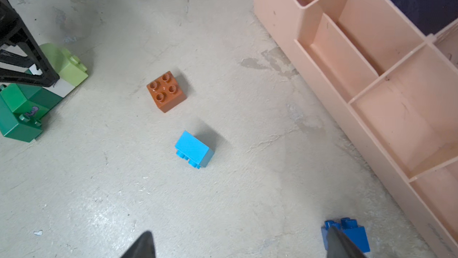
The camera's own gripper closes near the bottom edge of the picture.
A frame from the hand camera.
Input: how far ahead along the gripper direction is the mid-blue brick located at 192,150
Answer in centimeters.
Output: 14.0 cm
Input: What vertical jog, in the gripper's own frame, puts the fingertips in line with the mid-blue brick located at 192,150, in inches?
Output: Down 2.1 in
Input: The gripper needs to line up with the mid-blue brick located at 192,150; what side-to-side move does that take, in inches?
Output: Left 2.0 in
